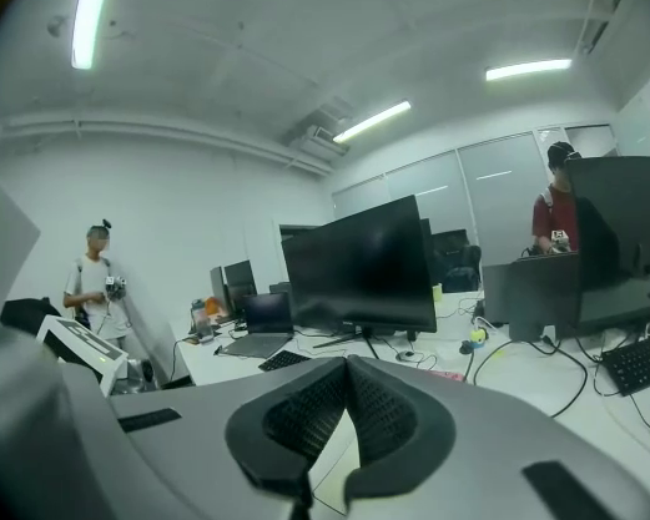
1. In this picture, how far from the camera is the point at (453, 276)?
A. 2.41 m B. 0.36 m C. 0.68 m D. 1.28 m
D. 1.28 m
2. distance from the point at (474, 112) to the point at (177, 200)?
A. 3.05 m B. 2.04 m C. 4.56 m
C. 4.56 m
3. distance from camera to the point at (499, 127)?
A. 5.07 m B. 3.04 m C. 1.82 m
C. 1.82 m
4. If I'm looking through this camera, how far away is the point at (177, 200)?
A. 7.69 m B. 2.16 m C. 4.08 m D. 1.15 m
B. 2.16 m
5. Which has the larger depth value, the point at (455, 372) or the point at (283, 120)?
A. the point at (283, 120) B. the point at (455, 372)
A. the point at (283, 120)
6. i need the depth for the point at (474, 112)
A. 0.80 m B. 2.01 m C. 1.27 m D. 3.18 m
B. 2.01 m
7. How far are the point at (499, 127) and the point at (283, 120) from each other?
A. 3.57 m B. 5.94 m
A. 3.57 m
